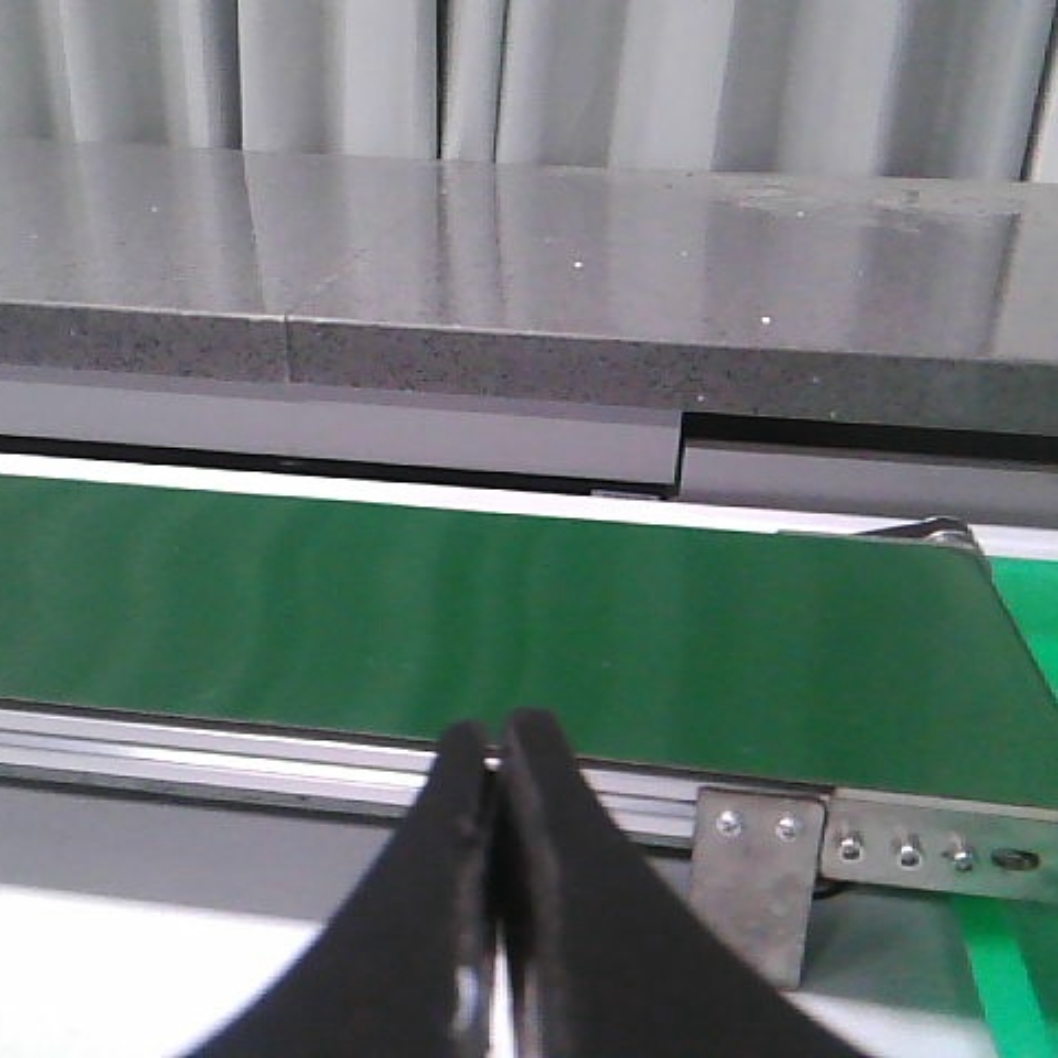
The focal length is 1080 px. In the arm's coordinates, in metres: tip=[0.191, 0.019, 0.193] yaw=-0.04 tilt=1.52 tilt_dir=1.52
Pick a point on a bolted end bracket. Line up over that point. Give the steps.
Bolted end bracket: pixel (757, 843)
Spot straight below the gripper: below the picture
Error right in the picture ≈ 0.074 m
Error up in the picture ≈ 0.143 m
Picture right, in the arm's axes = (cos(yaw), sin(yaw)) = (cos(-0.04), sin(-0.04)) = (0.999, -0.040)
Picture up, in the arm's axes = (-sin(yaw), cos(yaw)) = (0.040, 0.999)
Move = error right × picture right + error up × picture up = 0.074 × (0.999, -0.040) + 0.143 × (0.040, 0.999) = (0.080, 0.140) m
New position = tip + move = (0.191, 0.019) + (0.080, 0.140) = (0.271, 0.159) m
Distance to move = √(0.080² + 0.140²) = 0.161 m
Lined up before the move (within 0.02 m)? 0.161 ≥ 0.02, so no
